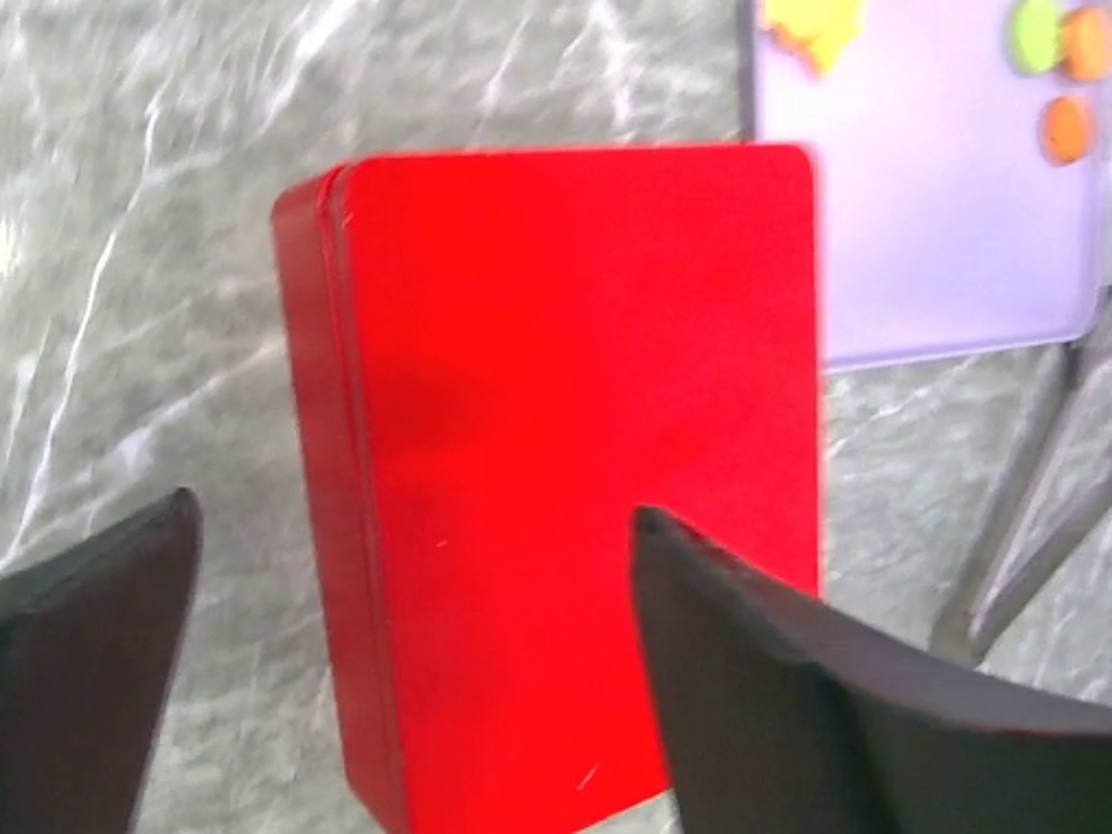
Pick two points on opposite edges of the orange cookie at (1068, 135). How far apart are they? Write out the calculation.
True size ≈ 4.0 cm
Endpoints: (1068, 97), (1068, 163)
Apparent size = 163 - 97 = 66 px
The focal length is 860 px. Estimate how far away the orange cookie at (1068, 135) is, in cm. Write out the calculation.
Distance = focal length * true size / apparent size = 860 * 4.0 / 66 = 52.1 cm
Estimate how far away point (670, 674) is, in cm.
12.5
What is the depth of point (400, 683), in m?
0.27
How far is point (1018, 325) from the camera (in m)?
0.53
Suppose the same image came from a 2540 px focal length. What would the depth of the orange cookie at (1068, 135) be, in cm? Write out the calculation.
Distance = focal length * true size / apparent size = 2540 * 4.0 / 66 = 153.9 cm
